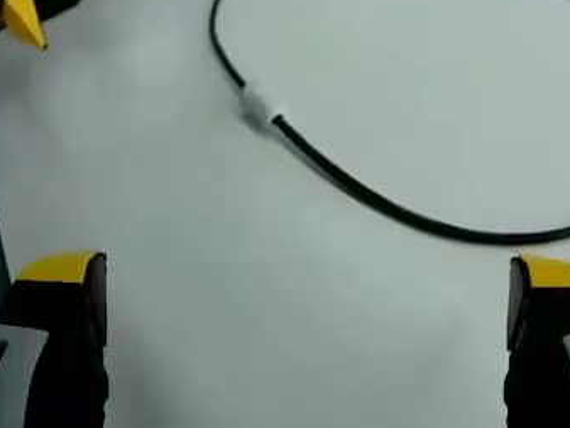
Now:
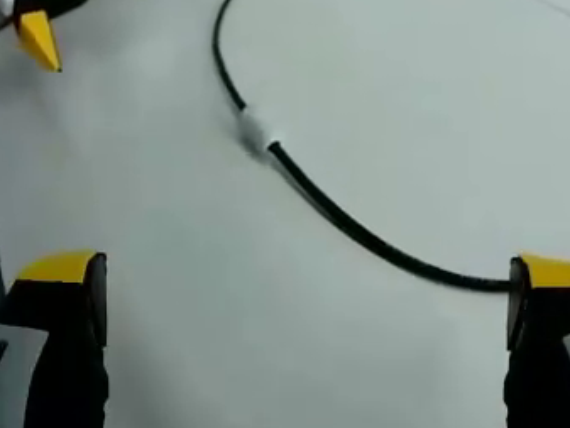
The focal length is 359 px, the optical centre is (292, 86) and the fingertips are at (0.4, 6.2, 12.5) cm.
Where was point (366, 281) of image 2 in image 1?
[372, 260]
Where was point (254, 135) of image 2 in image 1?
[256, 110]
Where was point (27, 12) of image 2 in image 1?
out of view
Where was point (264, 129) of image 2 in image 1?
[267, 103]
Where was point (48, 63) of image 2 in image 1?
[33, 39]
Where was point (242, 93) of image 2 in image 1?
[242, 73]
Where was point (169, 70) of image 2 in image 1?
[166, 61]
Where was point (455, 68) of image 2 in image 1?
[447, 45]
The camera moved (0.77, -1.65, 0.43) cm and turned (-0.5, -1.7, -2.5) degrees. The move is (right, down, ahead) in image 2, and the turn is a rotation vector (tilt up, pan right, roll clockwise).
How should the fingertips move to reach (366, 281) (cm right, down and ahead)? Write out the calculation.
Match in image 1: (372, 260)
Lens distortion: too large to triangulate
Depth by eye ≈ 15.6 cm
Right of the camera ≈ 3.6 cm
Down from the camera ≈ 9.6 cm
Offset = (right, down, depth) - fingertips = (3.6, 9.6, 15.6) - (0.4, 6.2, 12.5) = (3.2, 3.4, 3.1) cm
Between the fingers? no
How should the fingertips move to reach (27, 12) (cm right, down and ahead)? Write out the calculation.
Match in image 1: out of view, so can't triangulate
Depth by eye ≈ 20.7 cm
Right of the camera ≈ -19.4 cm
Down from the camera ≈ -5.4 cm
Offset = (right, down, depth) - fingertips = (-19.4, -5.4, 20.7) - (0.4, 6.2, 12.5) = (-19.8, -11.6, 8.2) cm
Between the fingers? no
